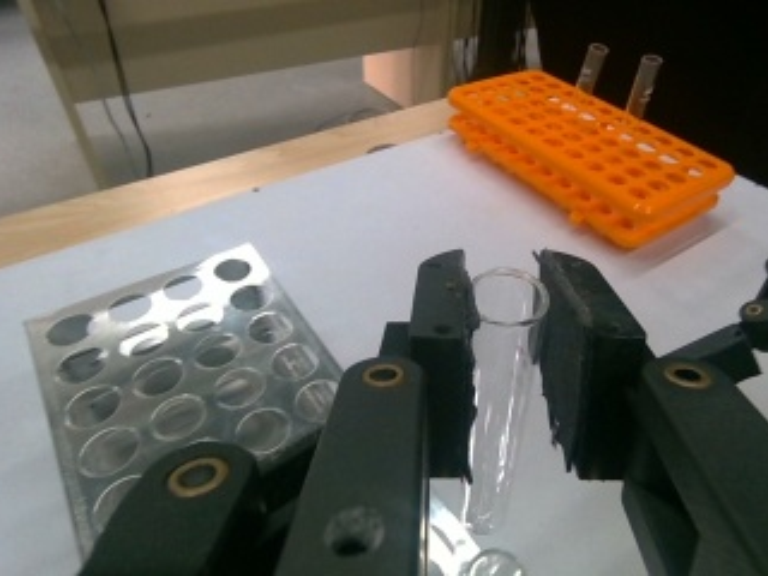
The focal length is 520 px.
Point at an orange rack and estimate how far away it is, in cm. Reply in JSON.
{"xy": [627, 176], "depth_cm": 40.1}
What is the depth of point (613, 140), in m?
0.446
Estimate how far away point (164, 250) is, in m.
0.373
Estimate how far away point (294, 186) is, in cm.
44.7
